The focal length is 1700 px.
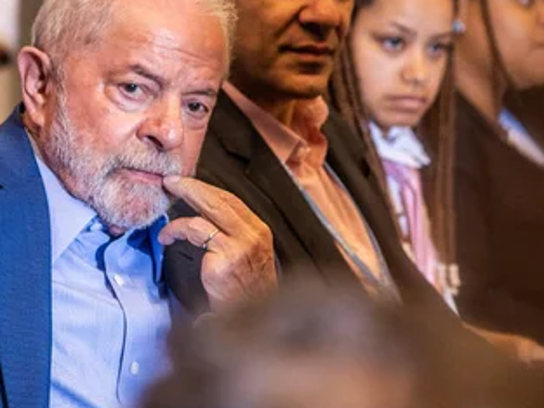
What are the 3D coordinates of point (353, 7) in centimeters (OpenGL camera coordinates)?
(16, 40, -345)

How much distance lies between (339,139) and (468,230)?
62 centimetres

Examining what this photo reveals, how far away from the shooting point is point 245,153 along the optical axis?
2922mm

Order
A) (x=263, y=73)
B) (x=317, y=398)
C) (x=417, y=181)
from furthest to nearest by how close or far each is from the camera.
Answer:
1. (x=417, y=181)
2. (x=263, y=73)
3. (x=317, y=398)

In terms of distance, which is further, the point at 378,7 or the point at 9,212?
the point at 378,7

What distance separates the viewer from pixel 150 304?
260 cm

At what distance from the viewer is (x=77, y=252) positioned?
2.61 m

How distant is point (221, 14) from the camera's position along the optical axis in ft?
8.66

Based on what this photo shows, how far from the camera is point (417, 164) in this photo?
3699 mm

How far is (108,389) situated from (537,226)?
166 centimetres

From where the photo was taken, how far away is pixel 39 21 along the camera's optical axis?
8.71ft

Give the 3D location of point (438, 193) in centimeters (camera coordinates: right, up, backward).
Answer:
(36, 2, -374)

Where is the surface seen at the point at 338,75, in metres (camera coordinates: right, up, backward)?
(0.13, 0.26, -3.50)

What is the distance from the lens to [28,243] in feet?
8.31

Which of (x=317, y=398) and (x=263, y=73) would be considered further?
(x=263, y=73)

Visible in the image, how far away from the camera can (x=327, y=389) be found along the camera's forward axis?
1.11 meters

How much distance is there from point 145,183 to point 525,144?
159 centimetres

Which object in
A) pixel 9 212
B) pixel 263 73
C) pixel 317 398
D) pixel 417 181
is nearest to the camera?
pixel 317 398

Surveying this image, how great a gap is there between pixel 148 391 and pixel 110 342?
1.33m

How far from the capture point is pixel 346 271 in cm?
290

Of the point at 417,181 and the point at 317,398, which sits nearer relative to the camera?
the point at 317,398

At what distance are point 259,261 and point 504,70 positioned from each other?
5.08 feet

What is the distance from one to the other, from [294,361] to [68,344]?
1436 mm
